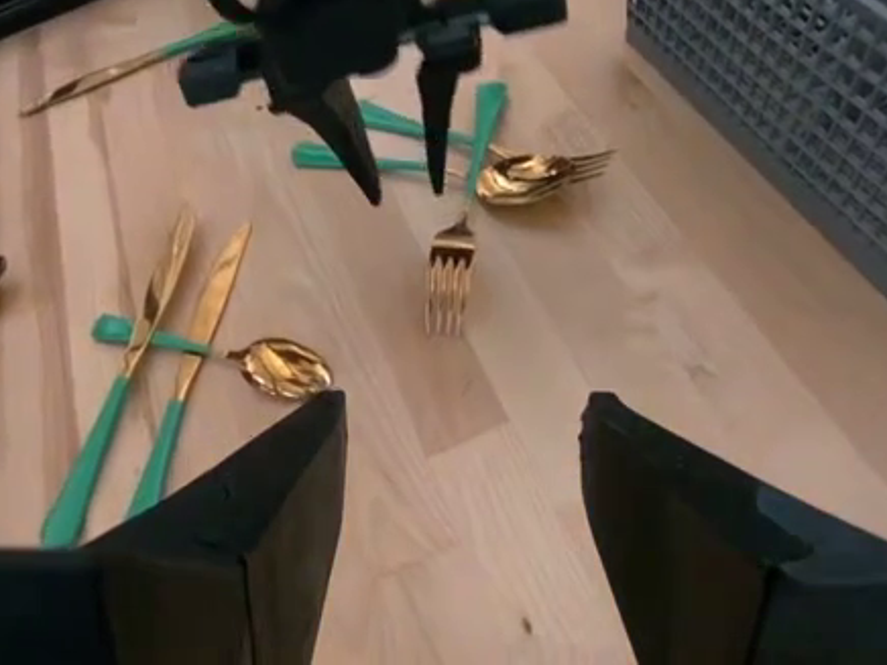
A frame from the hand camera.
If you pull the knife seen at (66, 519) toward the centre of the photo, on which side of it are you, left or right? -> Right
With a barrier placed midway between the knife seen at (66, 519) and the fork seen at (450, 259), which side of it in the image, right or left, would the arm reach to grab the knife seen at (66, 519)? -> Left
